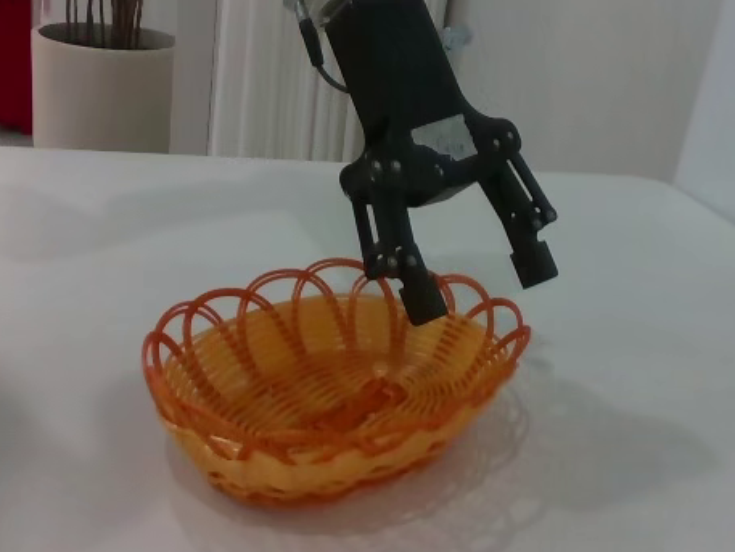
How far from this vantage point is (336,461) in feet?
1.119

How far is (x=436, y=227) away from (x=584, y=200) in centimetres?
15.9

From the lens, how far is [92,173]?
2.254 ft

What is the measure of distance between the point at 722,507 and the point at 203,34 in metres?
1.652

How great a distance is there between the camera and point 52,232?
1.893 ft

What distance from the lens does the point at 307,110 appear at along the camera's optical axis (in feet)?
6.148

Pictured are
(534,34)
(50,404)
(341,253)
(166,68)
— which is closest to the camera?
(50,404)

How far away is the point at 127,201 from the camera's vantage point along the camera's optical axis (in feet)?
2.108

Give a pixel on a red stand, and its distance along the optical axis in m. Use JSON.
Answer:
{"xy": [4, 34], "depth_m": 3.117}

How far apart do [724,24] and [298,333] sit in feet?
1.647

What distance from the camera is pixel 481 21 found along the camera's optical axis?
1726mm

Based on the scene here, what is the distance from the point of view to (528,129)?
5.076ft

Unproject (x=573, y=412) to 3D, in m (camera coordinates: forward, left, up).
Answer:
(0.454, -0.094, -0.062)

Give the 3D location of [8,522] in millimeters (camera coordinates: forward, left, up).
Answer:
(337, 123, -85)

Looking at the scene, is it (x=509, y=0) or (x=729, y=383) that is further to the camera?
(x=509, y=0)

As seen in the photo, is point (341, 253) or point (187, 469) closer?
point (187, 469)

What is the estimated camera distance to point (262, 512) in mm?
358

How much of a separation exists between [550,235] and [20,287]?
354mm
